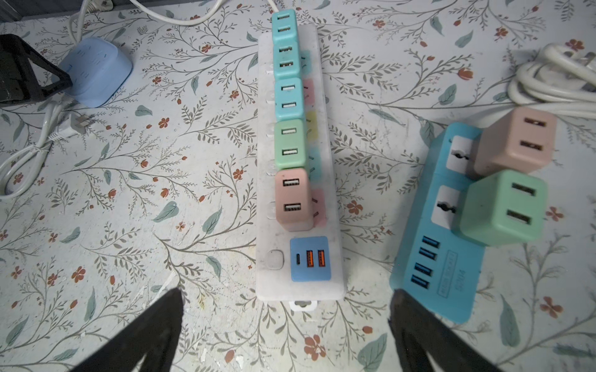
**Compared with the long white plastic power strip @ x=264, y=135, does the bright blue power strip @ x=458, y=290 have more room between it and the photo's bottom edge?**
no

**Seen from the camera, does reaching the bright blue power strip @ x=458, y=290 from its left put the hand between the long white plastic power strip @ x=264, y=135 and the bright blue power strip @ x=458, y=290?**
yes

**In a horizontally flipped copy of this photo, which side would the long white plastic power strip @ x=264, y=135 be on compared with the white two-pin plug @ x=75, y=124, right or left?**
left

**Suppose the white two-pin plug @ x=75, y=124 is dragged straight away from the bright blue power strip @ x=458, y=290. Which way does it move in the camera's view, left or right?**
left

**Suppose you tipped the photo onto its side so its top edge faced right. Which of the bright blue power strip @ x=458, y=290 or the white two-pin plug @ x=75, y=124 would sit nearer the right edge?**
the white two-pin plug

